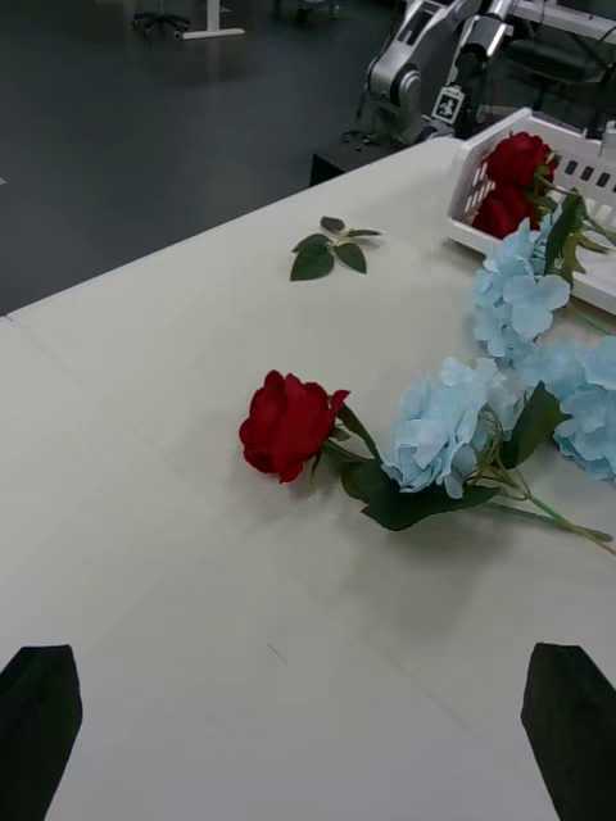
What does the red flower at <282, 426> measure across?
[a] 6.4 cm
[b] 10.0 cm
a
What's the distance between the bloom at <435, 429> and the red flower at <282, 426>?
[a] 10.8 cm
[b] 5.9 cm
[c] 19.7 cm
[d] 36.1 cm
a
I want to know how far the bloom at <435, 429> is from the camera.
[a] 73.8 cm
[b] 34.2 cm
[c] 159.7 cm
[d] 15.8 cm
b
